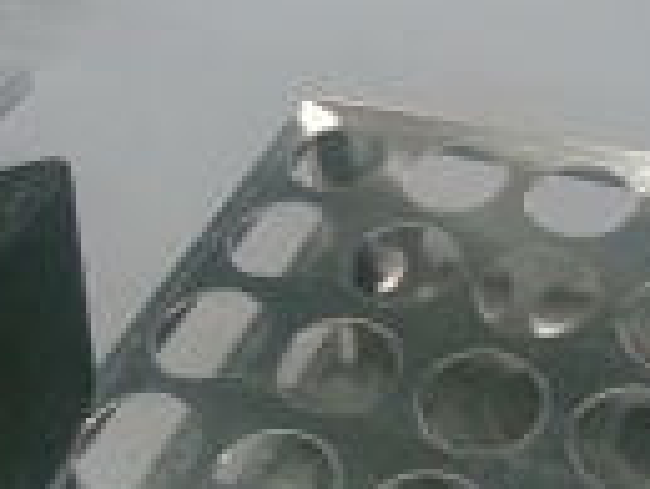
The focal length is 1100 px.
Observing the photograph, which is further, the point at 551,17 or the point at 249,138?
the point at 551,17

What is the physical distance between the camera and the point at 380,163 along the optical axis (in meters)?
0.21

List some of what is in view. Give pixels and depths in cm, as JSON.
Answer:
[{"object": "metal rack", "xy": [466, 436], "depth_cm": 15.8}]

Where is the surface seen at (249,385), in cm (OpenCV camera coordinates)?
(-1.1, 2.2, 17.1)

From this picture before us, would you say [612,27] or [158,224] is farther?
[612,27]

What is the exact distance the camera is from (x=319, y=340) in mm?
177

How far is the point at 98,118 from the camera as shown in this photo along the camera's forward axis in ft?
1.18

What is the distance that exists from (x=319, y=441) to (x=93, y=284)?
0.15 m

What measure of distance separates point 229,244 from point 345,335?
0.03m

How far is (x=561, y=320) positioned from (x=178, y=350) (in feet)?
0.21

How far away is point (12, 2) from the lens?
1.375 ft

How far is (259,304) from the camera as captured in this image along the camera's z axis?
184mm

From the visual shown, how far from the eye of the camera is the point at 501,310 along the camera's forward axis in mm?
175

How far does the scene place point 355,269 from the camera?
0.615ft

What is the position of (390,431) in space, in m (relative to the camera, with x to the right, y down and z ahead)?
(0.010, 0.027, 0.161)

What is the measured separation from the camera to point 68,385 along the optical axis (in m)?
0.10
